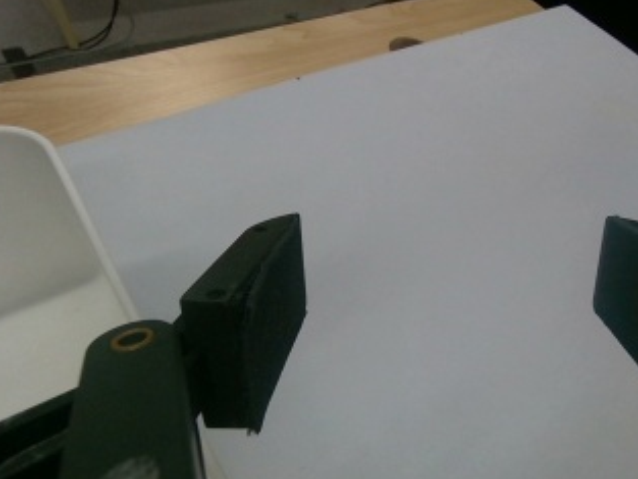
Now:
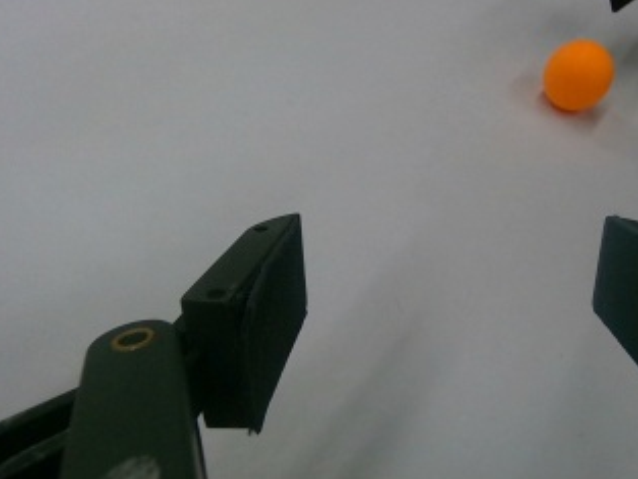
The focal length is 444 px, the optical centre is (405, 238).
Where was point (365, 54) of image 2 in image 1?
[564, 257]
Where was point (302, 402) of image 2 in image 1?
out of view
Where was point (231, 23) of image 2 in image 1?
[458, 202]
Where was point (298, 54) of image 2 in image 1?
[510, 248]
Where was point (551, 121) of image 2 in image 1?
out of view
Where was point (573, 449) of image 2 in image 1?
out of view
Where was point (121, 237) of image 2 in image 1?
[379, 424]
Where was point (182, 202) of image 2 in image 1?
[422, 398]
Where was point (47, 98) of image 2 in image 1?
[325, 264]
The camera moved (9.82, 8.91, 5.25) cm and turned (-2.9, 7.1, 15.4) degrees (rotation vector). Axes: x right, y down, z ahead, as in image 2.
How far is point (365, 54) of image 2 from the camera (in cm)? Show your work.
Match in image 1: (564, 257)
Lens distortion: small
With the camera's turn undone = (564, 257) rotated by (2.9, -7.1, -15.4) degrees = (501, 200)
Disparity in y = 200 − 54 = 146 px
Pixels from centre = 200 − 238 = -38 px
Depth = (focal length × move down − pixels from centre × move ahead) ÷ disparity = (444 × 8.91 − (-38) × 5.25) ÷ 146 = (3956.04 − (-199.5)) ÷ 146 = 4155.54 ÷ 146 = 28.5 cm
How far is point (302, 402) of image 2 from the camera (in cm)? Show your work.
Match in image 1: out of view, so can't triangulate
Depth by eye ≈ 15.2 cm
